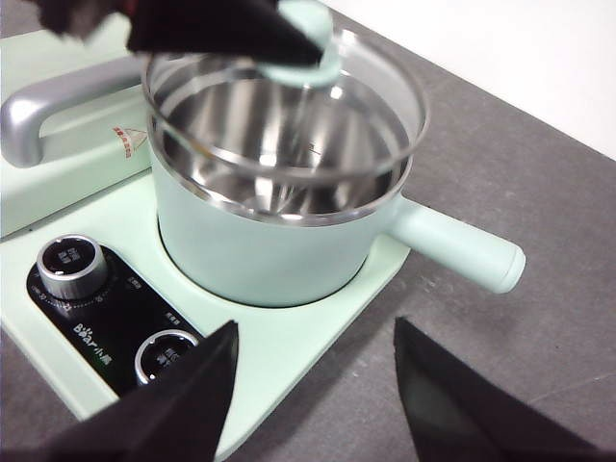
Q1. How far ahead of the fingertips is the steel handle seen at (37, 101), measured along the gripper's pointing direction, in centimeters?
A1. Roughly 15.4cm.

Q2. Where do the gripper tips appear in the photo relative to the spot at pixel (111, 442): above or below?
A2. The gripper tips appear above the spot at pixel (111, 442) in the photo.

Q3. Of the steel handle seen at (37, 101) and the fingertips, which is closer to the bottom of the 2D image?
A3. The fingertips are nearer the bottom of the 2D image than the steel handle seen at (37, 101).

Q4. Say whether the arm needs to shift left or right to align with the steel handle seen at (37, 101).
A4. Left for the steel handle seen at (37, 101).

